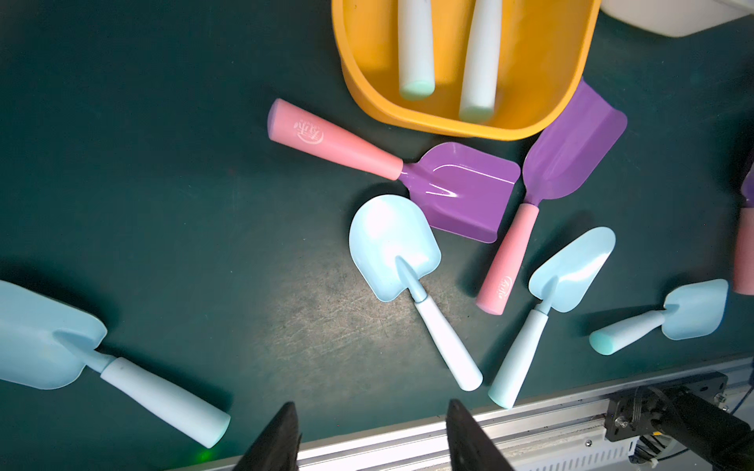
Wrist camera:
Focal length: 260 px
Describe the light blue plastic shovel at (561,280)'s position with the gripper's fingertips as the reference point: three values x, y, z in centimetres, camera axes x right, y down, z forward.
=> (20.4, -1.7, 19.0)
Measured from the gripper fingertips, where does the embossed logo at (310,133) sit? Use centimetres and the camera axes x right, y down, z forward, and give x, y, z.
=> (-4.4, -12.4, 8.7)
